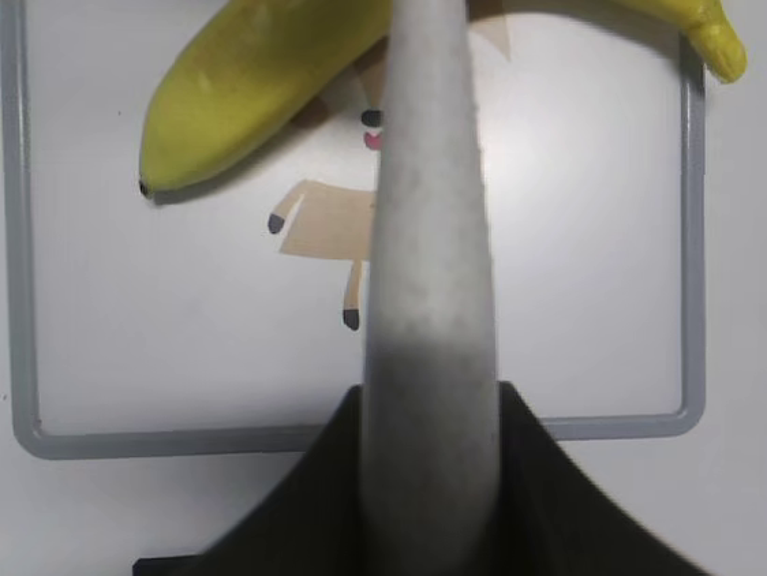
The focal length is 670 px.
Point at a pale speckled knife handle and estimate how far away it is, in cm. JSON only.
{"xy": [429, 449], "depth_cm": 8.1}
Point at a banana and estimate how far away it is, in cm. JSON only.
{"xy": [265, 55], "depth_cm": 18.1}
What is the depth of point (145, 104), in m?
0.210
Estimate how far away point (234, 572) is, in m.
0.067
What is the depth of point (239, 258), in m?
0.213
